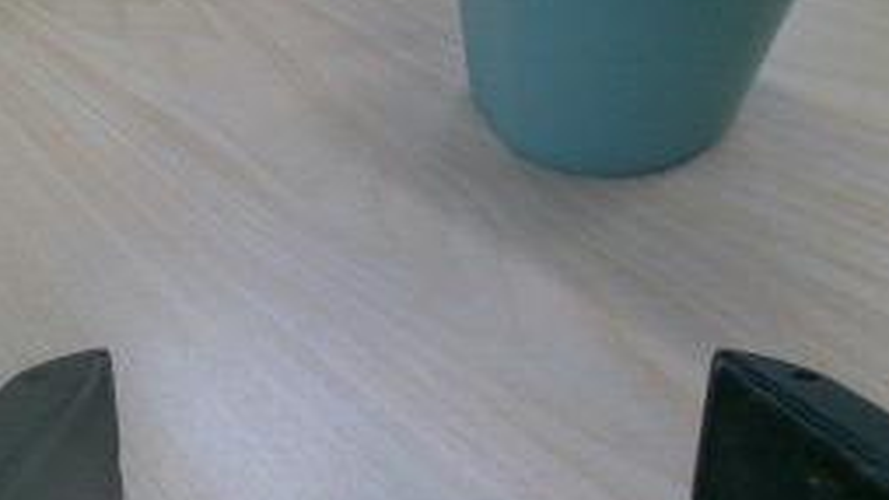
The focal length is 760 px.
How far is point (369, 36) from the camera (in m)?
0.24
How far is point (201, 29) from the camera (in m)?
0.26
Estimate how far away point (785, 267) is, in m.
0.17
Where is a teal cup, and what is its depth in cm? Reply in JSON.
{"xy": [624, 15], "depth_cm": 15.3}
